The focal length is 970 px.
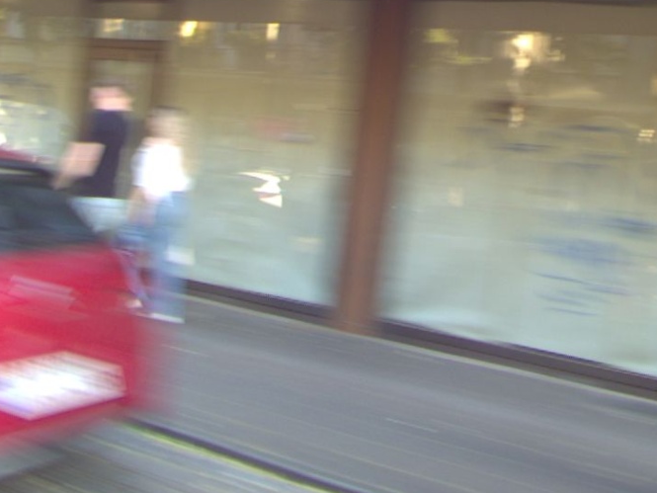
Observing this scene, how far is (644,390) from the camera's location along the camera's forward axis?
6839 mm

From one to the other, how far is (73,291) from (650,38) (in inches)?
186

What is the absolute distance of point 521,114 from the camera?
7.49 metres

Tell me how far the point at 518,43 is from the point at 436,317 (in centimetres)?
217

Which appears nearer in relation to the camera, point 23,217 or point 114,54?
point 23,217

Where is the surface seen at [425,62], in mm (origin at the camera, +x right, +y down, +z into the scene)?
(794, -1442, 7863)

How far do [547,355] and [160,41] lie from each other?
474 centimetres

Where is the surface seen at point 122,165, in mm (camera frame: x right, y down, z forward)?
(-1548, -593, 7400)

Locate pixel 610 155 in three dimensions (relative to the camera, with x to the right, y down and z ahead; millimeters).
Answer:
(2062, -639, 7025)

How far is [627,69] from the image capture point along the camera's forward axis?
696cm

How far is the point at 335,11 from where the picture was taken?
27.3 ft

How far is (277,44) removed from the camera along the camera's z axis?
870 cm

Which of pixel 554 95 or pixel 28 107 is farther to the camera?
pixel 28 107

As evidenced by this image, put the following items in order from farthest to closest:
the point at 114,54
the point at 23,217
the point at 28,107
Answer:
the point at 28,107
the point at 114,54
the point at 23,217

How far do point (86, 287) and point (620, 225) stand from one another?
433 cm

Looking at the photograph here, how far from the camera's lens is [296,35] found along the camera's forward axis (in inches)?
338

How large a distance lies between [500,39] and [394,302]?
2.21 meters

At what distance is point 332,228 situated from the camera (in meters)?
8.38

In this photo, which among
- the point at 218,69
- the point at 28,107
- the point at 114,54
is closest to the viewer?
the point at 218,69

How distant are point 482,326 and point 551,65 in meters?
2.00

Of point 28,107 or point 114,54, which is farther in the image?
point 28,107

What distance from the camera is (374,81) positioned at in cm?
806

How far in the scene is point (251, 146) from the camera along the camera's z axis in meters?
8.85
